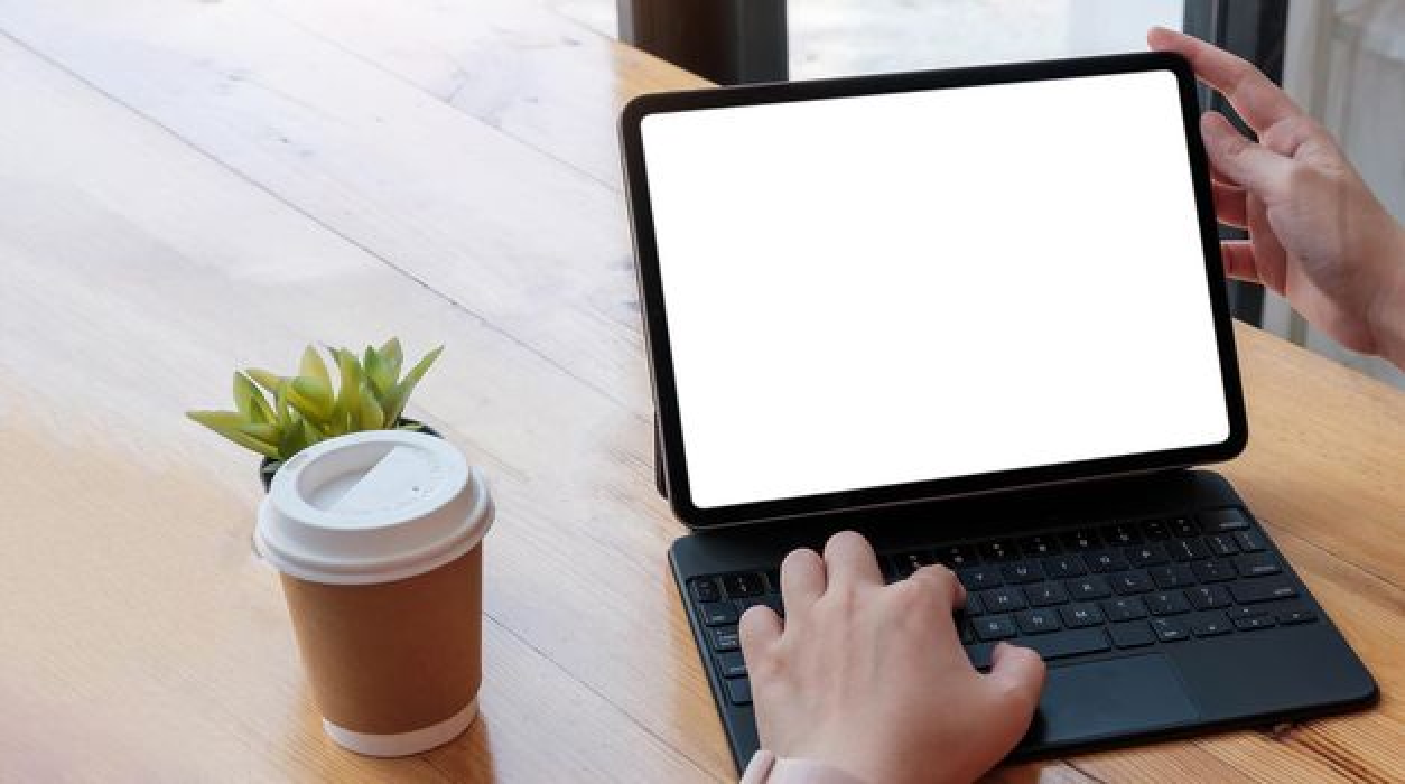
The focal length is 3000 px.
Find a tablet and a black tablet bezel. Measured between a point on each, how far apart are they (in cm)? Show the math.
Tablet: at (931, 283), depth ≈ 125.7 cm
Black tablet bezel: at (953, 482), depth ≈ 125.2 cm
Difference in the image plane ≈ 8.4 cm
Depth difference = 125.7 − 125.2 = 0.5 cm
Total distance = √(difference in the image plane² + depth difference²) = √(8.4² + 0.5²) = 8.4 cm
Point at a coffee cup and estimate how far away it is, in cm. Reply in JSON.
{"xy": [384, 583], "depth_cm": 110.0}
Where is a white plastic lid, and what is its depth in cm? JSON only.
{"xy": [373, 509], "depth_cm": 110.7}
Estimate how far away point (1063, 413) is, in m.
1.262
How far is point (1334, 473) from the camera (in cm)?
131.4
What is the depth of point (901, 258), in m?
1.255
